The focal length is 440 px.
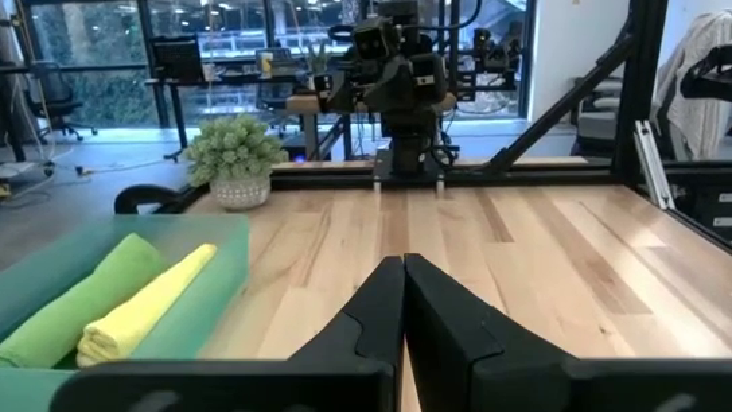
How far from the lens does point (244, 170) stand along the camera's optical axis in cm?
64.5

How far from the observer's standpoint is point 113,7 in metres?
3.741

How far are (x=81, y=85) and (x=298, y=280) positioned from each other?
4.543 meters

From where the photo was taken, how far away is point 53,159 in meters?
3.883

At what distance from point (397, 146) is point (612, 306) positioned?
1.405 ft

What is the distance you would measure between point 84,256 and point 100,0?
427.5 centimetres

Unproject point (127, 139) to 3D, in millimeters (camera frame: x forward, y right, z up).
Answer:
(4184, -2335, 651)

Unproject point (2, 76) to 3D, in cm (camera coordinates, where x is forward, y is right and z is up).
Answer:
(356.3, -306.9, 109.4)

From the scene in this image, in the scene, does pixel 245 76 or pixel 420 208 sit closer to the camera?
pixel 420 208

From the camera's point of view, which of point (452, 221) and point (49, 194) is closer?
point (452, 221)

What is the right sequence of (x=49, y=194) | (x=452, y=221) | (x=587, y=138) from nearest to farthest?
(x=452, y=221), (x=587, y=138), (x=49, y=194)

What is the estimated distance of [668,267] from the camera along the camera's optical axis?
1.582 ft

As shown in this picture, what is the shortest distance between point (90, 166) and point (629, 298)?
4180 mm

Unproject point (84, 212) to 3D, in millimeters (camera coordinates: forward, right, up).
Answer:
(2921, -1925, -41)

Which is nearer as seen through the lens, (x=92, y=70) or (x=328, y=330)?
(x=328, y=330)

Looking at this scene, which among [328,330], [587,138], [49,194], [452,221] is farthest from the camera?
[49,194]

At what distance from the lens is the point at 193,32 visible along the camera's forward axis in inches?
147.26

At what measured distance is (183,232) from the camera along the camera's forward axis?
1.617ft

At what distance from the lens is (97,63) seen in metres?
3.920

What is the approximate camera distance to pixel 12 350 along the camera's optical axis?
1.025 feet

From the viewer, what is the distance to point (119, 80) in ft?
12.963

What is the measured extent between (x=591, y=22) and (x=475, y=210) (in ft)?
12.314

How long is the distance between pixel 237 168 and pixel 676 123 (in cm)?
198.6
